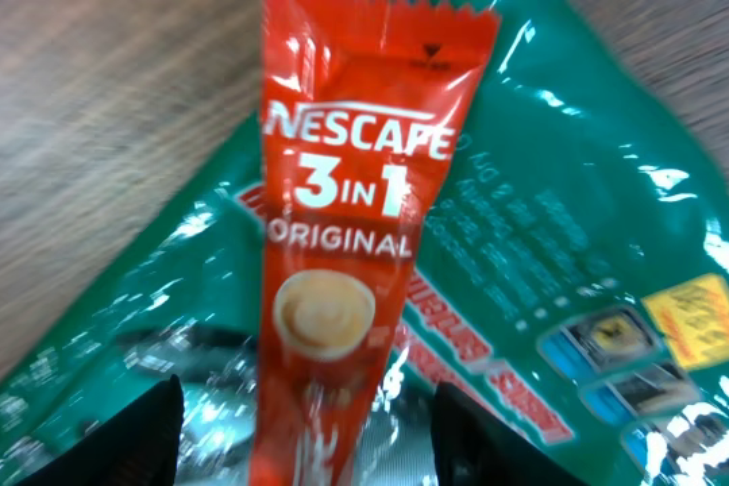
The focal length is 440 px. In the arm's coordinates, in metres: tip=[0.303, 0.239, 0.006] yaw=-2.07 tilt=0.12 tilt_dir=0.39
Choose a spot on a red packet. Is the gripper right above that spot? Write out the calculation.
Red packet: at (374, 62)
Going straight down, the gripper lands at: (305, 402)
Error right in the picture ~ 0.011 m
Error up in the picture ~ 0.068 m
Picture right, in the arm's axes = (cos(yaw), sin(yaw)) = (cos(-2.07), sin(-2.07)) = (-0.479, -0.878)
Picture up, in the arm's axes = (-sin(yaw), cos(yaw)) = (0.878, -0.479)
Move = error right * picture right + error up * picture up = 0.011 * (-0.479, -0.878) + 0.068 * (0.878, -0.479) = (0.054, -0.042) m
Goal = tip + move = (0.303, 0.239) + (0.054, -0.042) = (0.357, 0.197) m
Length of the move = sqrt(0.054**2 + (-0.042)**2) = 0.068 m
Lined up (within 0.02 m)? 0.068 >= 0.02, so no
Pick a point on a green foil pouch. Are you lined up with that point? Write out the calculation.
Green foil pouch: at (573, 311)
Going straight down, the gripper lands at: (305, 402)
Error right in the picture ~ 0.054 m
Error up in the picture ~ 0.022 m
Picture right, in the arm's axes = (cos(yaw), sin(yaw)) = (cos(-2.07), sin(-2.07)) = (-0.479, -0.878)
Picture up, in the arm's axes = (-sin(yaw), cos(yaw)) = (0.878, -0.479)
Move = error right * picture right + error up * picture up = 0.054 * (-0.479, -0.878) + 0.022 * (0.878, -0.479) = (-0.007, -0.058) m
Goal = tip + move = (0.303, 0.239) + (-0.007, -0.058) = (0.296, 0.181) m
Length of the move = sqrt((-0.007)**2 + (-0.058)**2) = 0.058 m
Lined up (within 0.02 m)? 0.058 >= 0.02, so no
